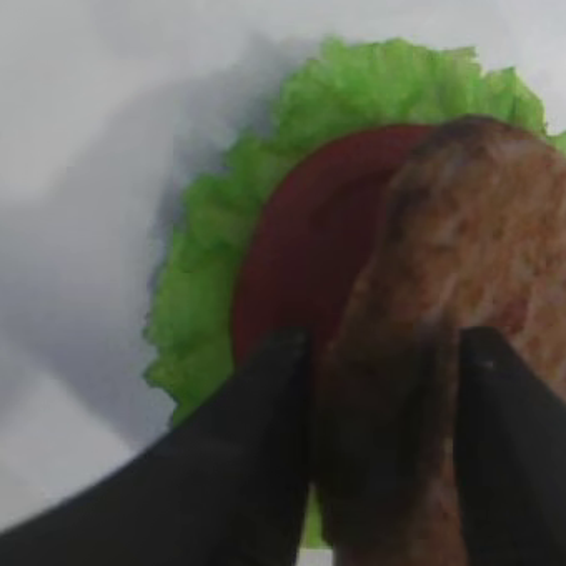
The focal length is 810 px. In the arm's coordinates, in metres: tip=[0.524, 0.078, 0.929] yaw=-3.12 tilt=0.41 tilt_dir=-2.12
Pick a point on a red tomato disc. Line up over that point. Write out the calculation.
Red tomato disc: at (305, 255)
Spot straight below the gripper: (389, 446)
Error right in the picture ≈ -0.006 m
Error up in the picture ≈ 0.024 m
Picture right, in the arm's axes = (cos(yaw), sin(yaw)) = (cos(-3.12), sin(-3.12)) = (-1.000, -0.022)
Picture up, in the arm's axes = (-sin(yaw), cos(yaw)) = (0.022, -1.000)
Move = error right * picture right + error up * picture up = -0.006 * (-1.000, -0.022) + 0.024 * (0.022, -1.000) = (0.007, -0.024) m
New position = tip + move = (0.524, 0.078) + (0.007, -0.024) = (0.531, 0.054) m
Distance to move = sqrt(0.007^2 + (-0.024)^2) = 0.025 m
Lined up to begin with (within 0.02 m)? 0.025 >= 0.02, so no
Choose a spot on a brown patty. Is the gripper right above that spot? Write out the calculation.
Brown patty: at (486, 265)
Spot straight below the gripper: (389, 446)
Error right in the picture ≈ 0.015 m
Error up in the picture ≈ 0.027 m
Picture right, in the arm's axes = (cos(yaw), sin(yaw)) = (cos(-3.12), sin(-3.12)) = (-1.000, -0.022)
Picture up, in the arm's axes = (-sin(yaw), cos(yaw)) = (0.022, -1.000)
Move = error right * picture right + error up * picture up = 0.015 * (-1.000, -0.022) + 0.027 * (0.022, -1.000) = (-0.014, -0.027) m
New position = tip + move = (0.524, 0.078) + (-0.014, -0.027) = (0.510, 0.051) m
Distance to move = sqrt((-0.014)^2 + (-0.027)^2) = 0.030 m
Lined up (within 0.02 m)? 0.030 >= 0.02, so no
